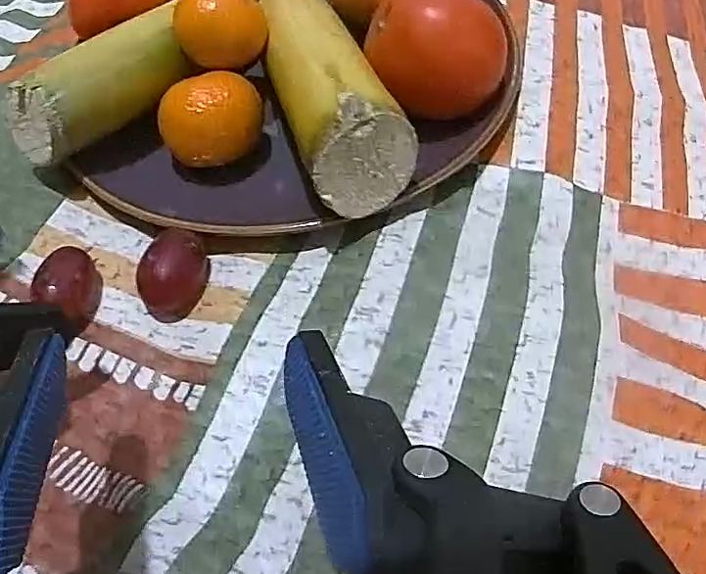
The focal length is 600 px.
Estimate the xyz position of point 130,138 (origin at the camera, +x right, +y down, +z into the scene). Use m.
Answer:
(-0.084, -0.057, 0.215)

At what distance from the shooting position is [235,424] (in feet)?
0.515

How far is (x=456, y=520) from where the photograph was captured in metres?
0.077

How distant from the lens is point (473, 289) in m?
0.179

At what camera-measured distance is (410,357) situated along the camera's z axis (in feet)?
0.545

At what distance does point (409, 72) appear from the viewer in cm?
19.0

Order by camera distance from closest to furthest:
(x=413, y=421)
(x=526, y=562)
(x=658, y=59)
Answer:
(x=526, y=562), (x=413, y=421), (x=658, y=59)

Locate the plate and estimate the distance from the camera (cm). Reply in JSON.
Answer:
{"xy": [258, 224], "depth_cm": 18.4}

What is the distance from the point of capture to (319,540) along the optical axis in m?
0.141

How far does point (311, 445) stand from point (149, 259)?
9.6cm

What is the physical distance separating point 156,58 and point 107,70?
0.021 metres

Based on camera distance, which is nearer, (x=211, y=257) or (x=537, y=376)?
(x=537, y=376)

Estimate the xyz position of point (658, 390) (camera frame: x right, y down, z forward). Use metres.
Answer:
(0.093, 0.032, 0.162)

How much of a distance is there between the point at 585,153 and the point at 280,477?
0.500ft

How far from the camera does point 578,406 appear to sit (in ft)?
0.516

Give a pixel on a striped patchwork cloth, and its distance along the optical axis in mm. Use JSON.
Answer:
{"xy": [678, 141], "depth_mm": 212}

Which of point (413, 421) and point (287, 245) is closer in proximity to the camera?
point (413, 421)

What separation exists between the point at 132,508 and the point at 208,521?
0.78 inches

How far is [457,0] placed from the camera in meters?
0.184
